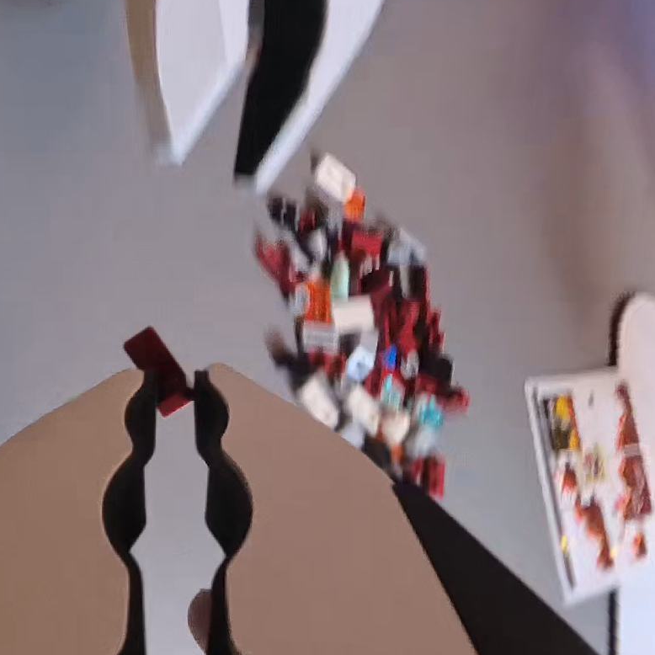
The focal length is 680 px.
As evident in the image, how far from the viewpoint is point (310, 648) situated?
0.228ft

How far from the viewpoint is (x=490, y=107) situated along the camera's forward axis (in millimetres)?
353

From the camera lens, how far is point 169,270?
0.695 ft

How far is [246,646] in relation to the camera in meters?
0.068

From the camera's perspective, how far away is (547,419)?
328 mm

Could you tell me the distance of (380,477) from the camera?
99 millimetres

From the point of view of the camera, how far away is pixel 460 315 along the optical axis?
0.999 feet
